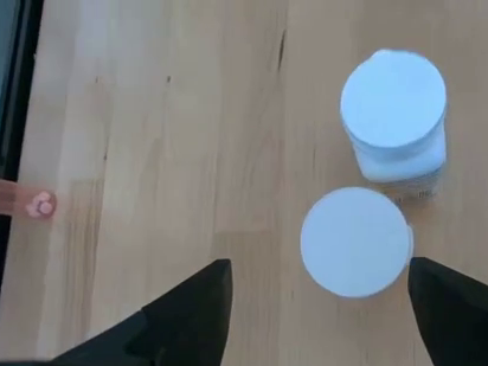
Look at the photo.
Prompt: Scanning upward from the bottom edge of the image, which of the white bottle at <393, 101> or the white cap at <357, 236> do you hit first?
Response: the white cap

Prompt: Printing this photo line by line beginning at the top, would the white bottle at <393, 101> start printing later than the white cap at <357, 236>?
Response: no

